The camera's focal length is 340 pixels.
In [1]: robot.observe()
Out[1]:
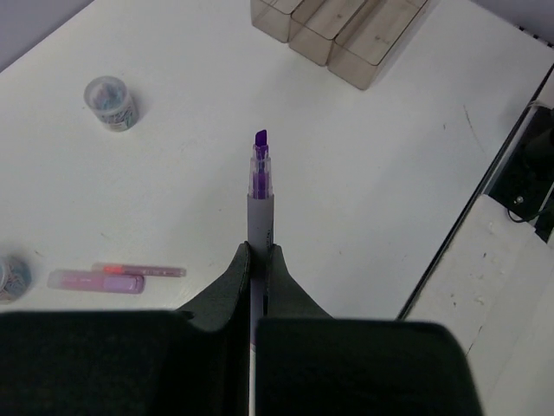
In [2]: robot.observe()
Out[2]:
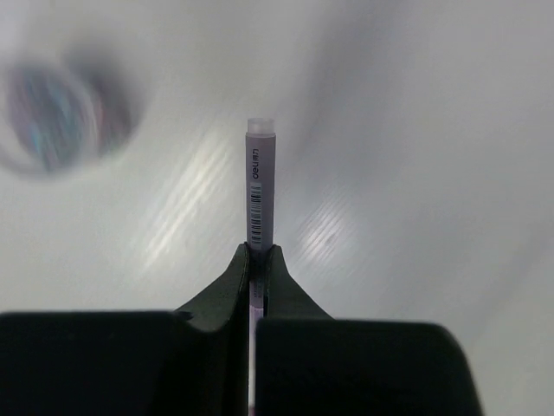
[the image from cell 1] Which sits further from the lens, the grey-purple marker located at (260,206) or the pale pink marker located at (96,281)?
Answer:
pale pink marker
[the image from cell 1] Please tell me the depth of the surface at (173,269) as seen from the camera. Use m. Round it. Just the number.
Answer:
0.45
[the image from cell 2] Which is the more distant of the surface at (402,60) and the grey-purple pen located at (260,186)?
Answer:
surface at (402,60)
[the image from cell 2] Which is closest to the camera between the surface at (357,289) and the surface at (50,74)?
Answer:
surface at (50,74)
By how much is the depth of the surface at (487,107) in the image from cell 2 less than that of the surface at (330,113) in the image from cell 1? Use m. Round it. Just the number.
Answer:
0.32
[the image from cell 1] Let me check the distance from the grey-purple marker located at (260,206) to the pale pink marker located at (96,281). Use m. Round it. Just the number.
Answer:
0.39
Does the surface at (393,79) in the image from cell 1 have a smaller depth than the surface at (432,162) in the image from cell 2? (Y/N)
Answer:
N
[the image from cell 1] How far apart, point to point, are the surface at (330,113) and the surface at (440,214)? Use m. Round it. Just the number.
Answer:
0.23
